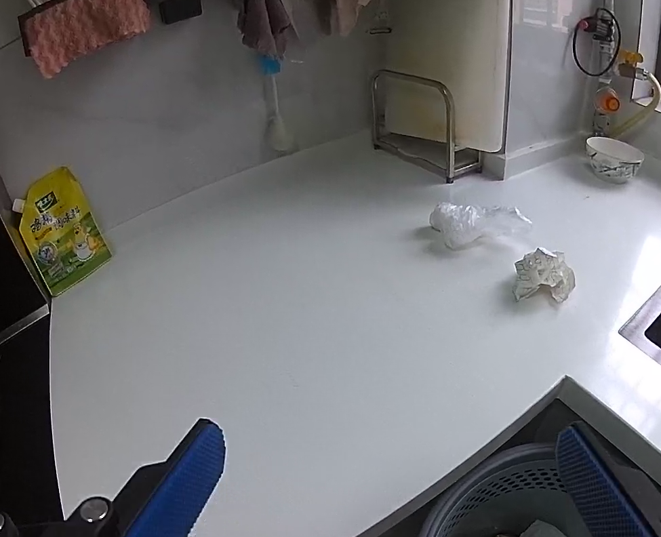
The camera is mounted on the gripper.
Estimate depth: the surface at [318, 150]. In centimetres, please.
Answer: 77.5 cm.
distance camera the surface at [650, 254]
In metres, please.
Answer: 0.462 m.
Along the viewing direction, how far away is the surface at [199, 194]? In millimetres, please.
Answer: 696 mm.
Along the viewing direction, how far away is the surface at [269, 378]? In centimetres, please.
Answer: 39.6 cm.
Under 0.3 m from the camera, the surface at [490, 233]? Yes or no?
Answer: No.
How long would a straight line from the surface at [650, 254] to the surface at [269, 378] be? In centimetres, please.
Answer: 53.3 cm.
